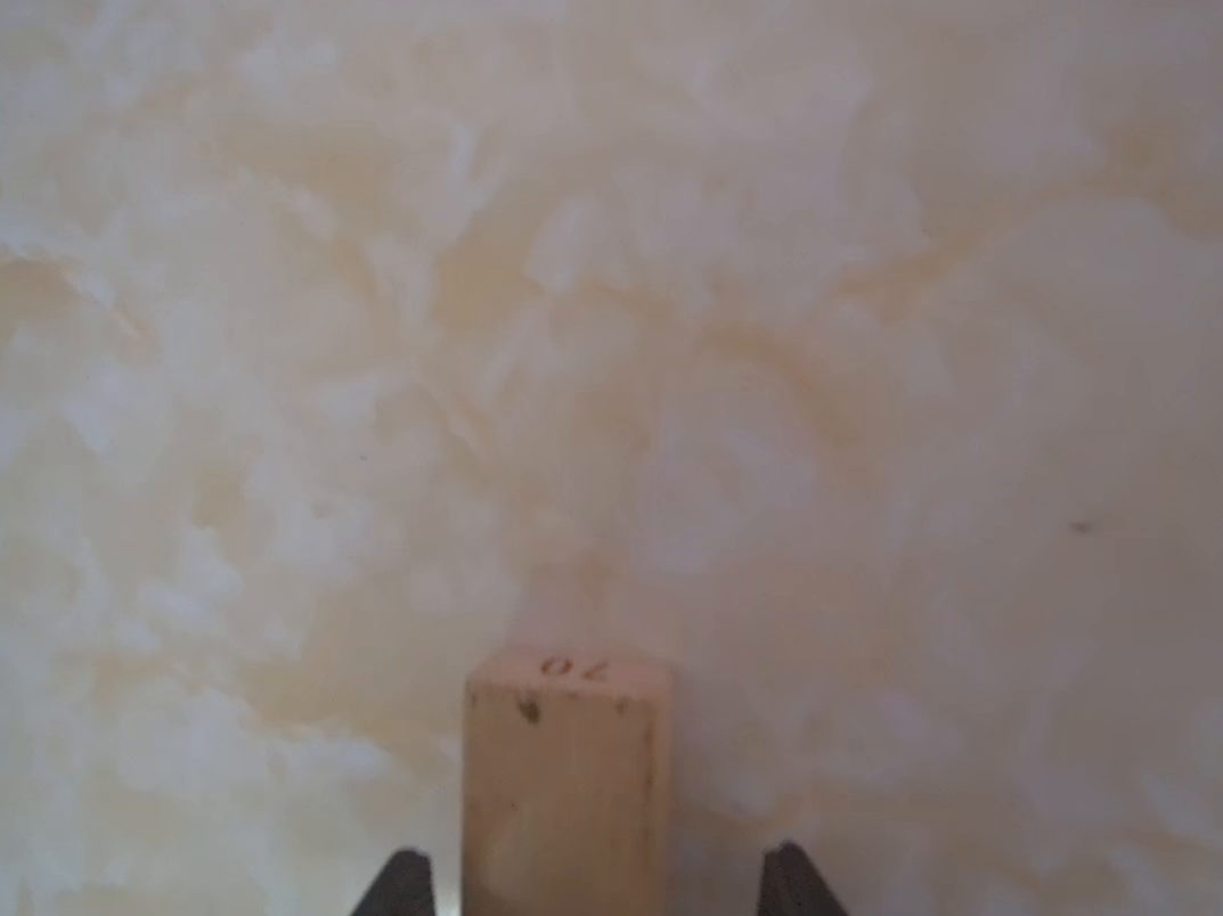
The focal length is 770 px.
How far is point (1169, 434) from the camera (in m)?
0.090
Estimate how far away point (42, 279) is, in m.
0.124
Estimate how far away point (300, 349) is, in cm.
11.4
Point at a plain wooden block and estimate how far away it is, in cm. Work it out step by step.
Location: (565, 714)
Opposite edges: (462, 893), (664, 896)
Apparent span = sqrt((664 - 462)**2 + (896 - 893)**2) = 202 px
Actual span ~ 2.4 cm
Distance = focal length * actual span / apparent span = 770 * 2.4 / 202 = 9.1 cm
